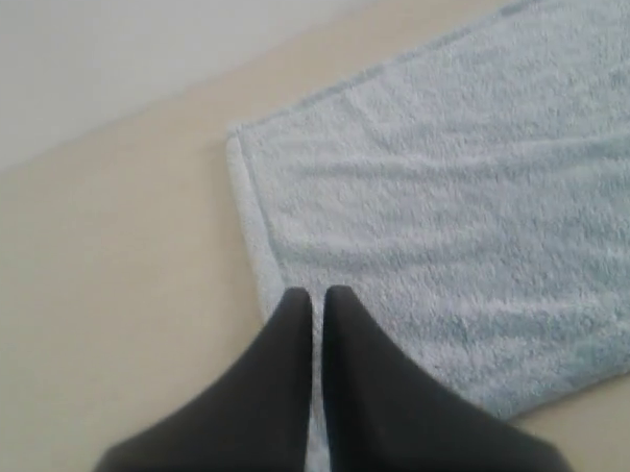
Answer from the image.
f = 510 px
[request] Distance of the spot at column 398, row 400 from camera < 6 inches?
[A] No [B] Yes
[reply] [B]
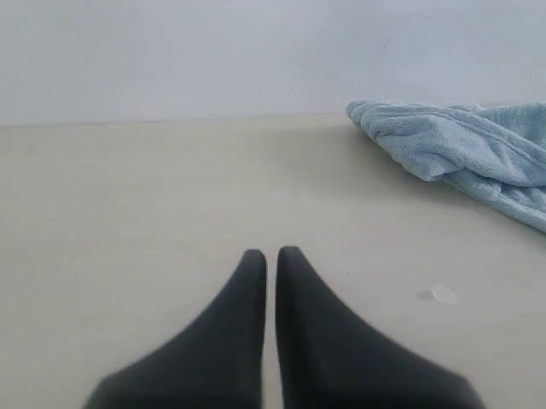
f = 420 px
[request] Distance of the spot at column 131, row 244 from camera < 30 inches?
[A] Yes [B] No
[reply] [A]
